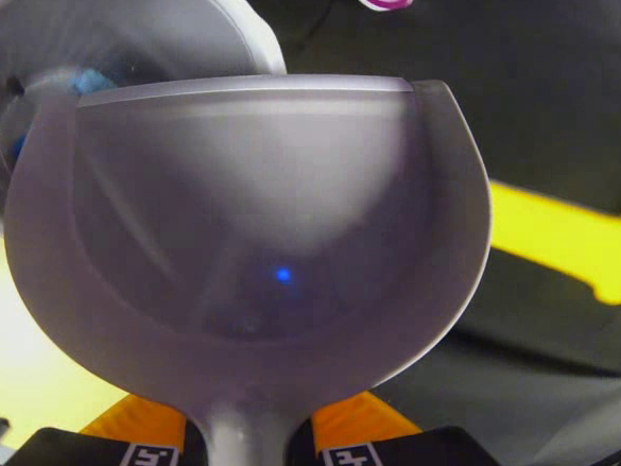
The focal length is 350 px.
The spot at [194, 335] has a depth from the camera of 14 centimeters.
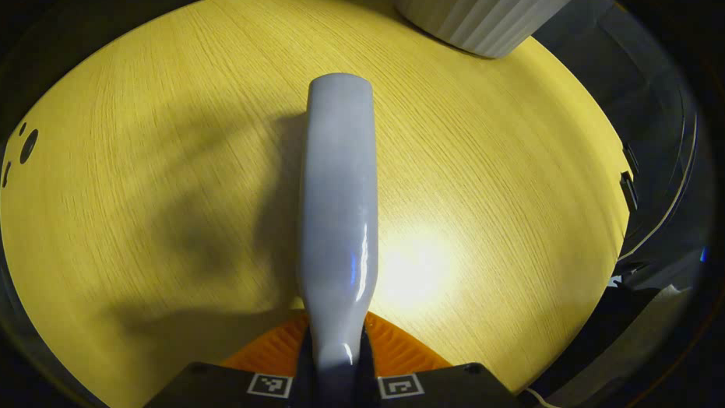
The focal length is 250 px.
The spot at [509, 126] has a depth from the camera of 19 centimeters.
